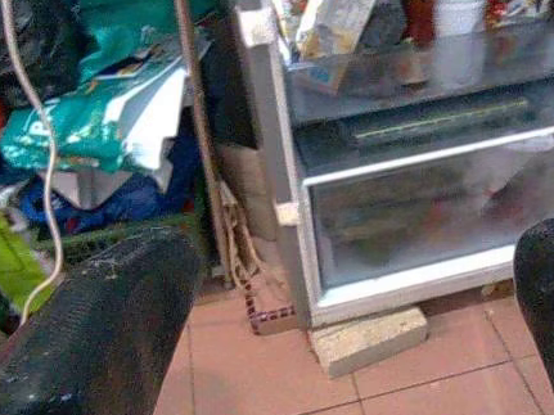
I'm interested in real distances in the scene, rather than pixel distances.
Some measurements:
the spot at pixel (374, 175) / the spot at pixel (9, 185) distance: 57.5 cm
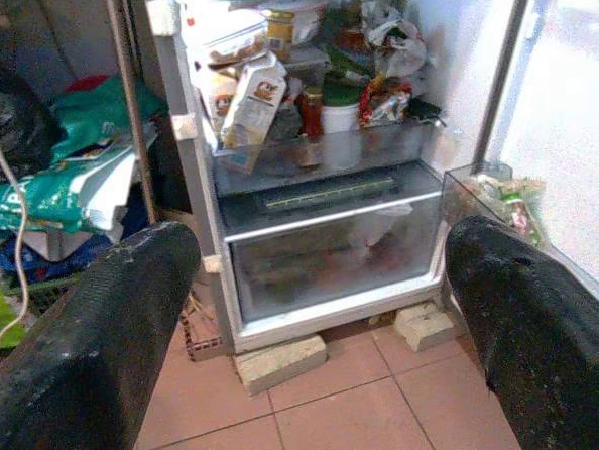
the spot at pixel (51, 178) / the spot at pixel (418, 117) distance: 69.0 cm
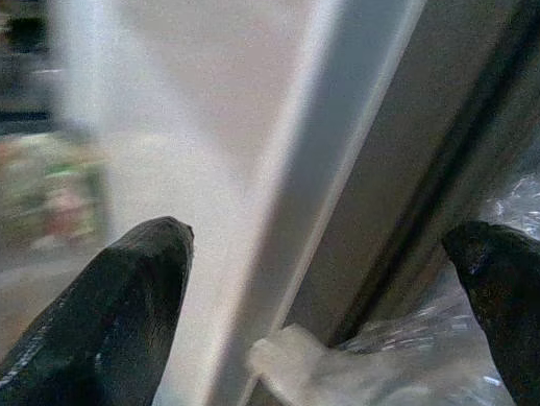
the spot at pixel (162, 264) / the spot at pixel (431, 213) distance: 8.1 cm
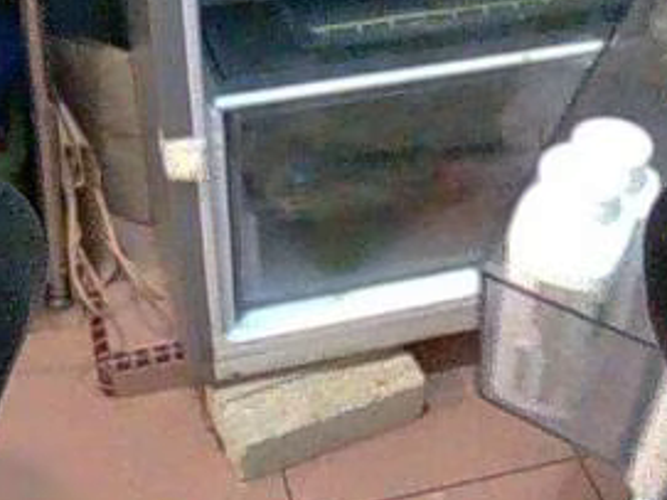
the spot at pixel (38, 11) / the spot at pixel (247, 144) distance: 22.6 cm
